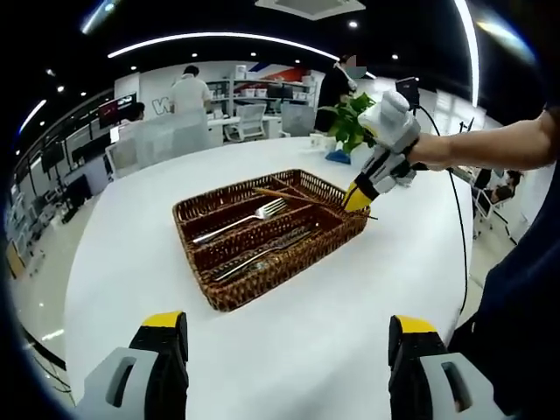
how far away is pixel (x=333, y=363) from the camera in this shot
about 17.1 centimeters
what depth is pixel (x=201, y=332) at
about 18.7 centimeters
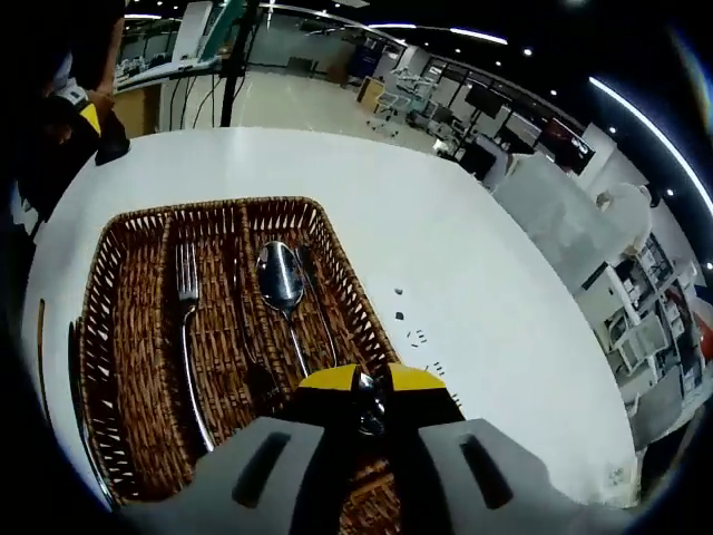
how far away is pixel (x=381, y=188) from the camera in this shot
about 43.5 centimeters
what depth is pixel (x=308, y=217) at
about 25.6 centimeters
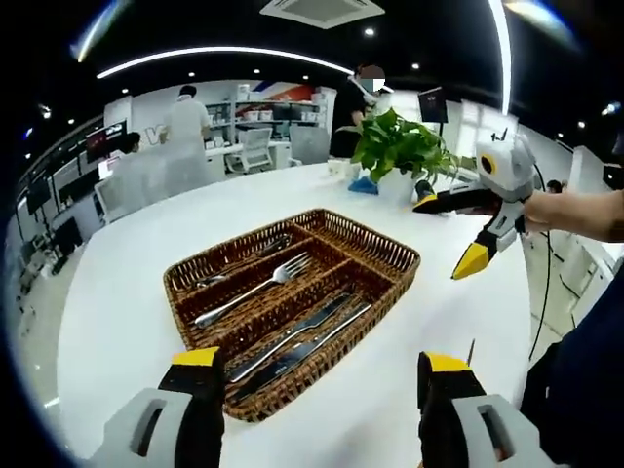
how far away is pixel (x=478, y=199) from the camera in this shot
about 22.0 centimeters
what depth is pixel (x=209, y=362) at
about 8.0 centimeters
